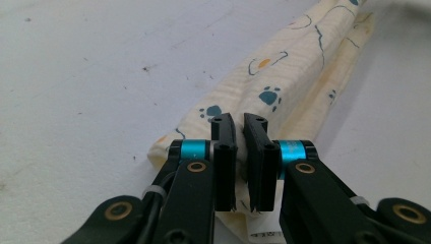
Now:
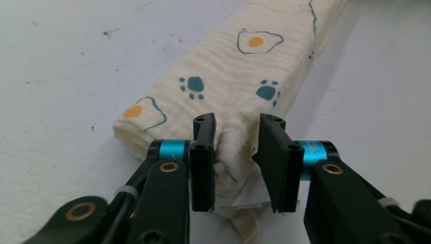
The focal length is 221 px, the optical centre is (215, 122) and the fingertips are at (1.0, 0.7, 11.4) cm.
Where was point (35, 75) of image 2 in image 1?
[85, 107]
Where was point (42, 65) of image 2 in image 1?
[91, 97]
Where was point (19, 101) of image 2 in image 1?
[73, 130]
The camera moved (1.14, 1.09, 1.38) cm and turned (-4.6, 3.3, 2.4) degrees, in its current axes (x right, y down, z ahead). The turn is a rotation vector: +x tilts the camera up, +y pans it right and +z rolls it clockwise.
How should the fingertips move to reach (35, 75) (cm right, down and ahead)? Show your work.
Match in image 1: (85, 107)
Lens distortion: small
With the camera's turn undone = (85, 107) rotated by (4.6, -3.3, -2.4) degrees = (65, 94)
Parallax in x = 65 - 35 = 30 px
Pixels from centre = 65 - 215 = -150 px
Depth = (focal length · move right - pixels from centre · move ahead) / parallax = (221 · 1.14 - (-150) · 1.38) / 30 = (251.94 - (-207)) / 30 = 458.94 / 30 = 15.3 cm
Right of the camera = (x - centre x) · depth / focal length = (35 - 215) · 15.3 / 221 = -12.5 cm
Down from the camera = (y - centre y) · depth / focal length = (75 - 122) · 15.3 / 221 = -3.3 cm
From the fingertips = (right, down, depth) - fingertips = (-12.5, -3.3, 15.3) - (1.0, 0.7, 11.4) = (-13.5, -4.0, 3.9) cm
Between the fingers? no
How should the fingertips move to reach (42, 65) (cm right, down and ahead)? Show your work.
Match in image 1: (91, 97)
Lens distortion: small
With the camera's turn undone = (91, 97) rotated by (4.6, -3.3, -2.4) degrees = (71, 83)
Parallax in x = 71 - 42 = 29 px
Pixels from centre = 71 - 215 = -144 px
Depth = (focal length · move right - pixels from centre · move ahead) / parallax = (221 · 1.14 - (-144) · 1.38) / 29 = (251.94 - (-198.72)) / 29 = 450.66 / 29 = 15.5 cm
Right of the camera ≈ -12.3 cm
Down from the camera ≈ -4.0 cm
From the fingertips = (right, down, depth) - fingertips = (-12.3, -4.0, 15.5) - (1.0, 0.7, 11.4) = (-13.3, -4.7, 4.1) cm
Between the fingers? no
